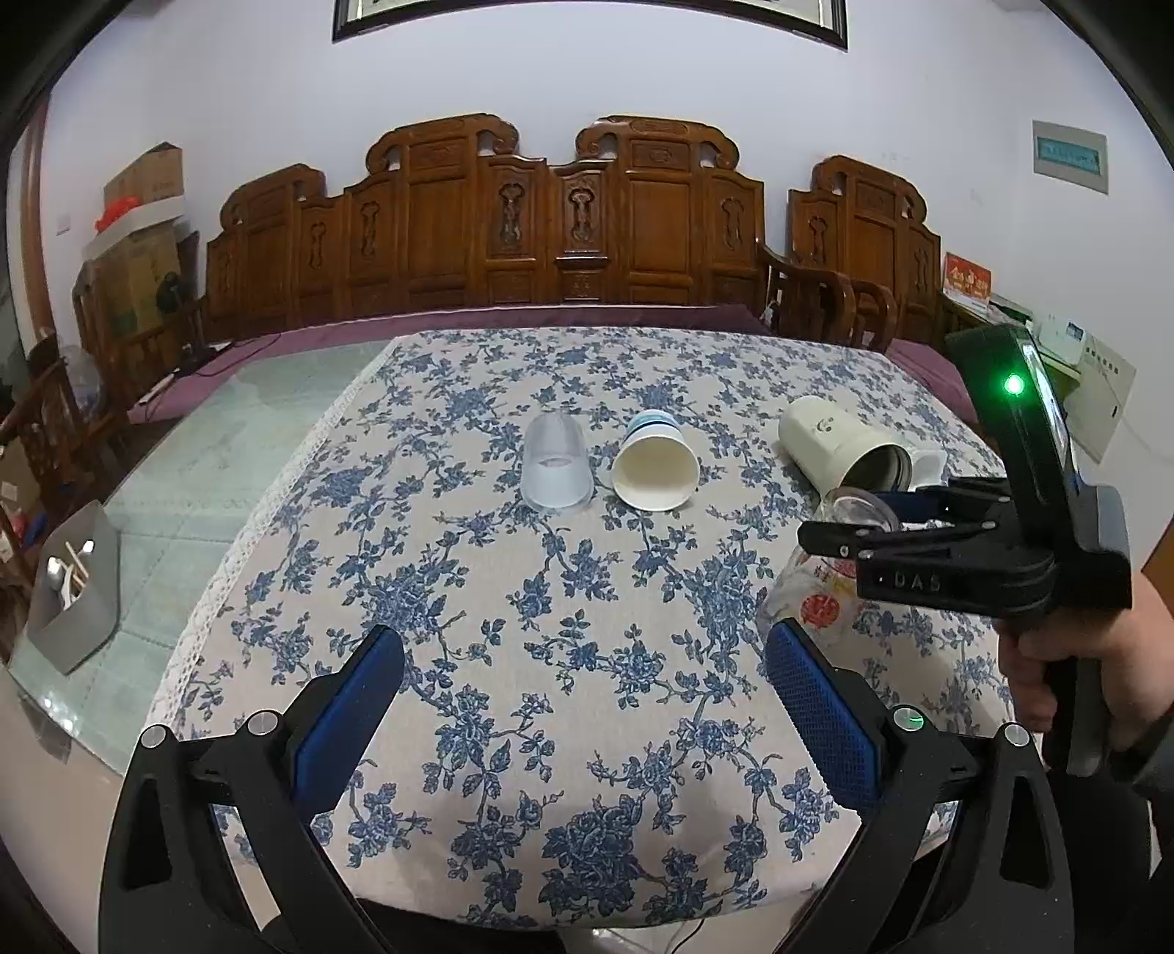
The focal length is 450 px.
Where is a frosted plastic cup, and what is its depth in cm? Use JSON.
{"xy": [556, 468], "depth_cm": 36.3}
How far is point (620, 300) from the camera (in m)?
1.340
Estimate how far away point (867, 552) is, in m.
0.160
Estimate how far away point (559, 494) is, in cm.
37.3
